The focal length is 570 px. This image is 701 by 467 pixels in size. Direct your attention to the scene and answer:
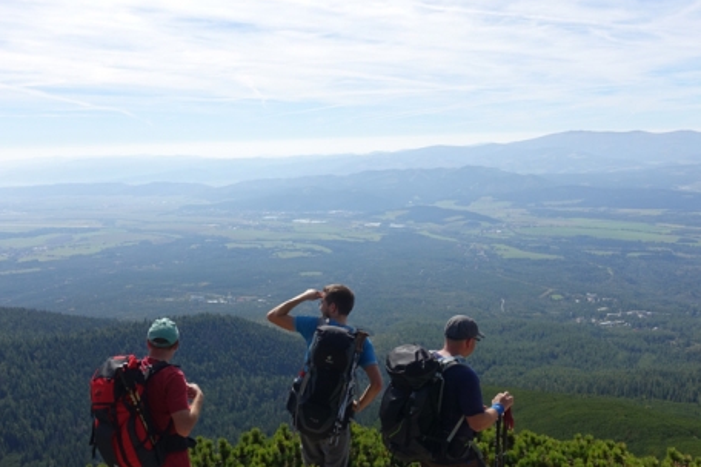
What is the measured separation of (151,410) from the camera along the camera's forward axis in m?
5.61

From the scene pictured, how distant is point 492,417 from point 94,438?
406 cm

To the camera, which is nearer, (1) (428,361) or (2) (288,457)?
(1) (428,361)

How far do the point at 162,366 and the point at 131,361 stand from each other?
1.01 feet

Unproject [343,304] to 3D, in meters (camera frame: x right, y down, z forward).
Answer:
(-0.09, 0.87, 6.66)

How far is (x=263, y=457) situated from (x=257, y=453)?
0.56 ft

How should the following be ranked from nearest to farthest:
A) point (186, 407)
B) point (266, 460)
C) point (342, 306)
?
point (186, 407) → point (342, 306) → point (266, 460)

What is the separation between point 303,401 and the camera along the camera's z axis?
6.30 meters

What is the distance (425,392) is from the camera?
5.68m

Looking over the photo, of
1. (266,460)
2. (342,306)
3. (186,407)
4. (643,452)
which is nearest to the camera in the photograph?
(186,407)

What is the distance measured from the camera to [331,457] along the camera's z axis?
6.63 meters

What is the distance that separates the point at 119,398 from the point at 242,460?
18.9 feet

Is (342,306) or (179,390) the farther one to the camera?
(342,306)

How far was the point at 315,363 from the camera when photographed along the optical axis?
616 cm

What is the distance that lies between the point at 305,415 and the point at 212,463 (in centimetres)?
525

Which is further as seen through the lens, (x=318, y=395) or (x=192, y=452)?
(x=192, y=452)

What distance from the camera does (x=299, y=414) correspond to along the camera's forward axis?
6420 millimetres

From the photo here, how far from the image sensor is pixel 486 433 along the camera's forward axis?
35.4 ft

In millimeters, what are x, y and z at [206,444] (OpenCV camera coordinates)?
(-2765, 4098, 10637)

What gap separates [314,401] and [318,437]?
525mm

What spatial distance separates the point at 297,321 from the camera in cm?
745

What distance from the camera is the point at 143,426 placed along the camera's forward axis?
556 cm

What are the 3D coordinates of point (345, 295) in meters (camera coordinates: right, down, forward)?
(-0.07, 0.76, 6.68)
